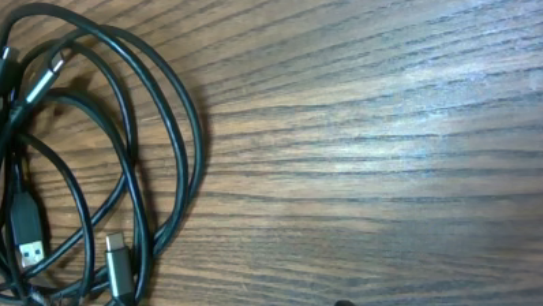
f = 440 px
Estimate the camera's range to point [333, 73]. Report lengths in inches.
6.8 inches.
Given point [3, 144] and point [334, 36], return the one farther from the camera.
Point [3, 144].
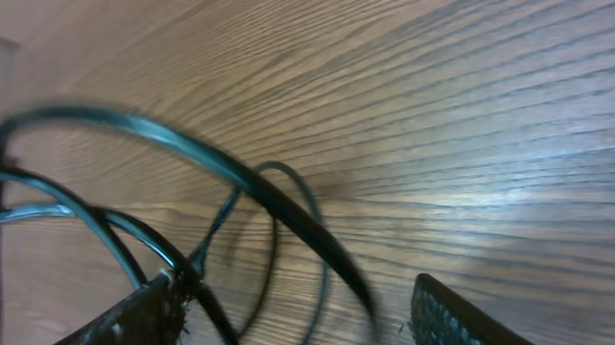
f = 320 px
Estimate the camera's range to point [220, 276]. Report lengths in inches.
10.9 inches.
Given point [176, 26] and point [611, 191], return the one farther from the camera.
Point [176, 26].
